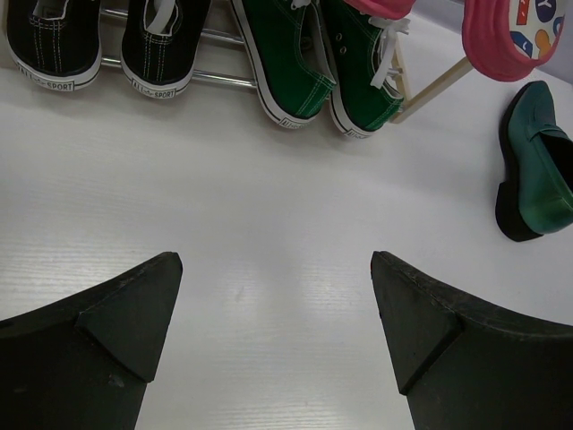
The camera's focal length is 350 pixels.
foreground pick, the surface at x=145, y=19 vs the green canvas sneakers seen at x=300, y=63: surface at x=145, y=19
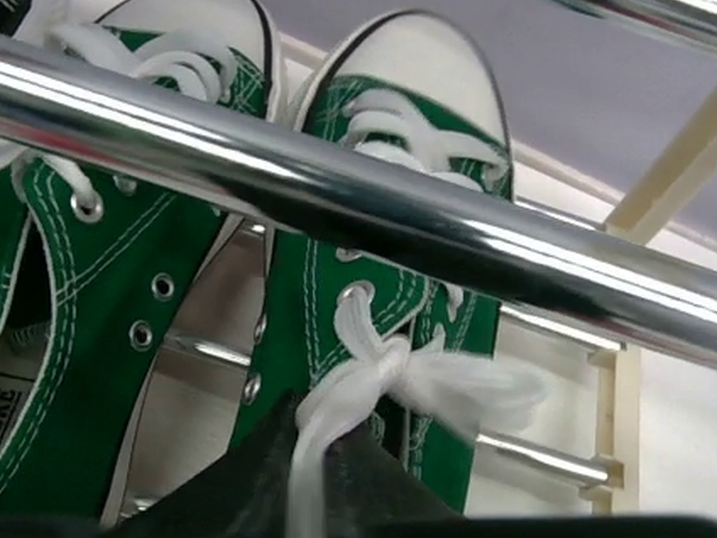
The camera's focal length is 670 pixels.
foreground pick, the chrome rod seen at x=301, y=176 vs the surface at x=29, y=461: chrome rod seen at x=301, y=176
